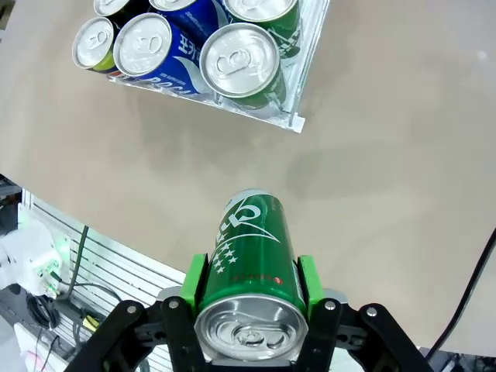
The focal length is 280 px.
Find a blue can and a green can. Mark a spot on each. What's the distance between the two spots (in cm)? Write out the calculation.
Blue can: at (153, 52), depth ≈ 17.6 cm
Green can: at (252, 308), depth ≈ 9.9 cm
Gap across the image ≈ 16.0 cm
Depth gap = 17.6 − 9.9 = 7.7 cm
Distance = √(gap across the image² + depth gap²) = √(16.0² + 7.7²) = 17.8 cm
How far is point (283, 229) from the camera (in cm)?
16.2
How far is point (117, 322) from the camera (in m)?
0.090
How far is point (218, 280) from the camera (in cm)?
11.1
